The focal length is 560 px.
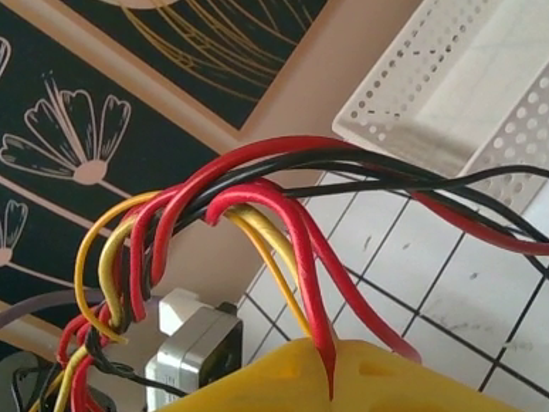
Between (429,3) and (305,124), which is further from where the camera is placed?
(305,124)

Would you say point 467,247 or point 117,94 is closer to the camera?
point 467,247

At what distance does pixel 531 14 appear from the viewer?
577 millimetres

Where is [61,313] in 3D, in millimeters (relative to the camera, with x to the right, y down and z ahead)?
(-276, 138, 765)

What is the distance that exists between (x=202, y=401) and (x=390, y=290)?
19.05 inches

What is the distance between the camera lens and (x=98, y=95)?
73.2cm

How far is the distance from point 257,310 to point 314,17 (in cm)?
42.9

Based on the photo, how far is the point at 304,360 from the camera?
8.3cm

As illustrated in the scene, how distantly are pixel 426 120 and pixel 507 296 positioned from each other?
0.888 feet

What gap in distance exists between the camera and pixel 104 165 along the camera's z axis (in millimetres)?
750

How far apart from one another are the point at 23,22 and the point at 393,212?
496 mm

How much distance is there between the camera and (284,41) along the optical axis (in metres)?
0.81

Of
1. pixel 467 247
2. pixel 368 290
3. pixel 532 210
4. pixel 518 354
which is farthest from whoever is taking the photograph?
pixel 368 290

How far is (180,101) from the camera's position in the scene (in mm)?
771

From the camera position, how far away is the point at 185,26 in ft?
2.48

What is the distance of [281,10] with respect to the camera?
31.40 inches

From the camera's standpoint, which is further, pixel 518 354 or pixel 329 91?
pixel 329 91

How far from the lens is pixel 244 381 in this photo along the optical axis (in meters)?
0.08

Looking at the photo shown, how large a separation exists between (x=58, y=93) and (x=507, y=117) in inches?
21.45

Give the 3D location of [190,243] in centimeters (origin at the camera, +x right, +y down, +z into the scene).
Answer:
(-11.6, 5.2, 80.7)

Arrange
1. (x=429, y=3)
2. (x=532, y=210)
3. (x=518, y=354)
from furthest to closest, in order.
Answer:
(x=429, y=3), (x=532, y=210), (x=518, y=354)

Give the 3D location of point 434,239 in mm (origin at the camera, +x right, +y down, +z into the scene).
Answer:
(153, 32, 527)

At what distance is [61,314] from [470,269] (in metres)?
0.54
